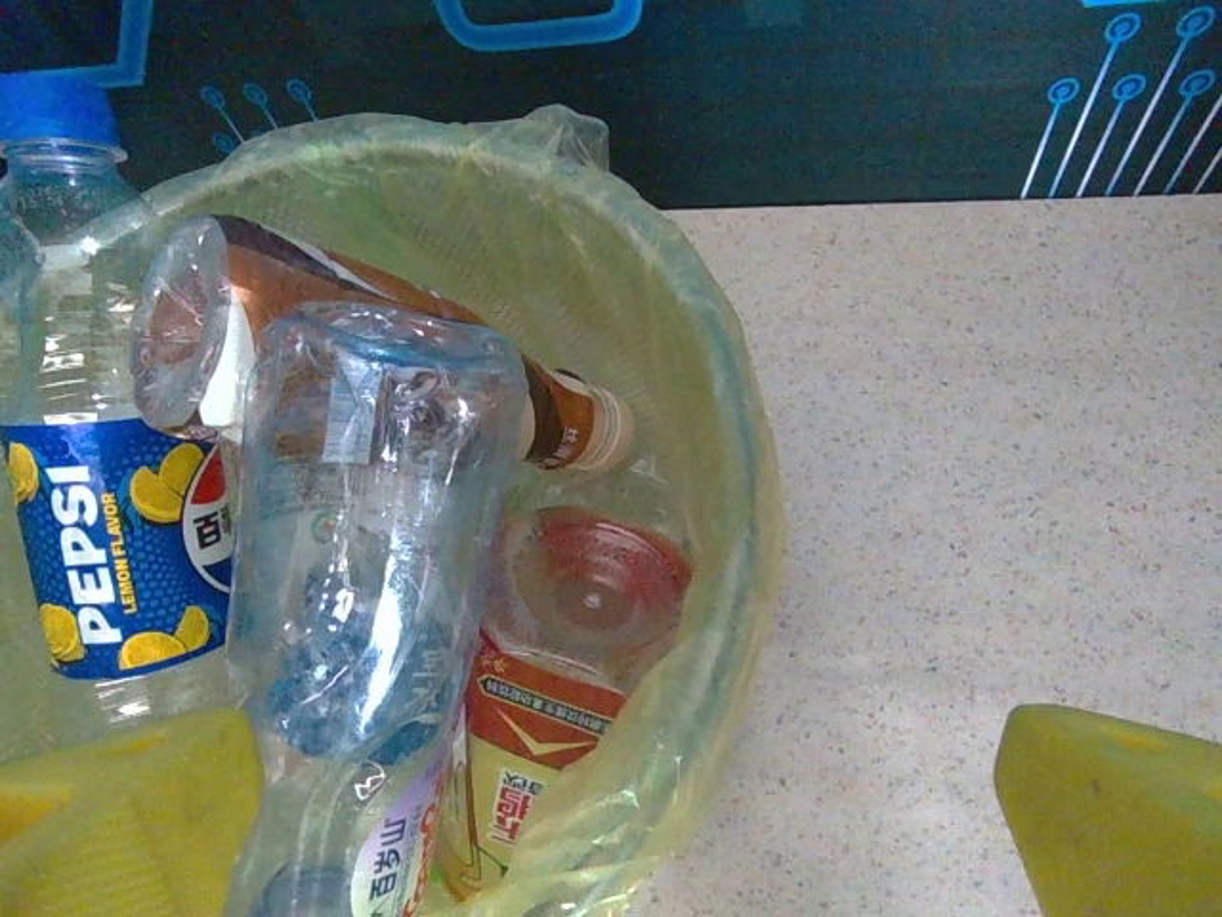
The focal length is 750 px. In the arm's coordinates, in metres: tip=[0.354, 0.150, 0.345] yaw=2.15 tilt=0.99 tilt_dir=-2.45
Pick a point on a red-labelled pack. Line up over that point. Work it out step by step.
Red-labelled pack: at (547, 726)
Where the gripper would land: (668, 791)
Gap right in the image: about -0.036 m
Gap up in the image: about 0.021 m
Image right, in the arm's axes = (cos(yaw), sin(yaw)) = (cos(2.15), sin(2.15)) = (-0.547, 0.837)
Image up, in the arm's axes = (-sin(yaw), cos(yaw)) = (-0.837, -0.547)
Move = gap right * image right + gap up * image up = -0.036 * (-0.547, 0.837) + 0.021 * (-0.837, -0.547) = (0.002, -0.042) m
Target = tip + move = (0.354, 0.150) + (0.002, -0.042) = (0.356, 0.108) m
Distance to move = sqrt(0.002^2 + (-0.042)^2) = 0.042 m
Lined up before the move (within 0.02 m)? 0.042 >= 0.02, so no
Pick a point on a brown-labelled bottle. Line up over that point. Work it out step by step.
Brown-labelled bottle: at (287, 279)
Where the gripper would land: (668, 791)
Gap right in the image: about -0.081 m
Gap up in the image: about 0.107 m
Image right, in the arm's axes = (cos(yaw), sin(yaw)) = (cos(2.15), sin(2.15)) = (-0.547, 0.837)
Image up, in the arm's axes = (-sin(yaw), cos(yaw)) = (-0.837, -0.547)
Move = gap right * image right + gap up * image up = -0.081 * (-0.547, 0.837) + 0.107 * (-0.837, -0.547) = (-0.045, -0.126) m
Target = tip + move = (0.354, 0.150) + (-0.045, -0.126) = (0.309, 0.024) m
Distance to move = sqrt((-0.045)^2 + (-0.126)^2) = 0.134 m
Lined up before the move (within 0.02 m)? 0.134 >= 0.02, so no
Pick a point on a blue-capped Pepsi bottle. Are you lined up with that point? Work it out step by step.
Blue-capped Pepsi bottle: at (115, 554)
Where the gripper would land: (668, 791)
Gap right in the image: about -0.163 m
Gap up in the image: about 0.069 m
Image right, in the arm's axes = (cos(yaw), sin(yaw)) = (cos(2.15), sin(2.15)) = (-0.547, 0.837)
Image up, in the arm's axes = (-sin(yaw), cos(yaw)) = (-0.837, -0.547)
Move = gap right * image right + gap up * image up = -0.163 * (-0.547, 0.837) + 0.069 * (-0.837, -0.547) = (0.031, -0.174) m
Target = tip + move = (0.354, 0.150) + (0.031, -0.174) = (0.385, -0.024) m
Distance to move = sqrt(0.031^2 + (-0.174)^2) = 0.177 m
Lined up (within 0.02 m)? 0.177 >= 0.02, so no
